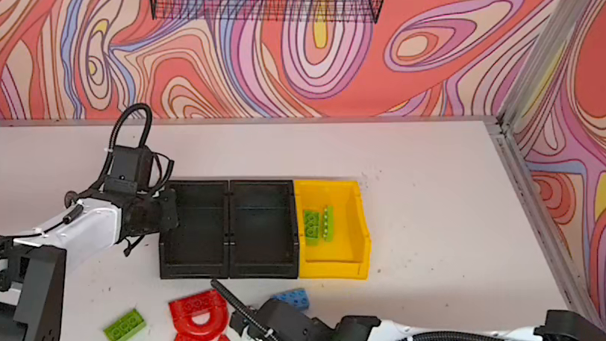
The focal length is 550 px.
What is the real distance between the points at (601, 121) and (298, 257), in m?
0.592
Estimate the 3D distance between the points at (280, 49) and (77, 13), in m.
0.417
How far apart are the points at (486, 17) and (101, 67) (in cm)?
79.9
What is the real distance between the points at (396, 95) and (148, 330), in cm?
75.5
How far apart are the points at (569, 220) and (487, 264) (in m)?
0.211
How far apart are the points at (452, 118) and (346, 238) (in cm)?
46.6
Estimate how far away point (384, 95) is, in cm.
124.2
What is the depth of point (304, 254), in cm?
94.4
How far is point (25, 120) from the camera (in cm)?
127.1
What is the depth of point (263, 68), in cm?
119.2
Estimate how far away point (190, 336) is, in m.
0.900
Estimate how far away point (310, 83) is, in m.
1.219
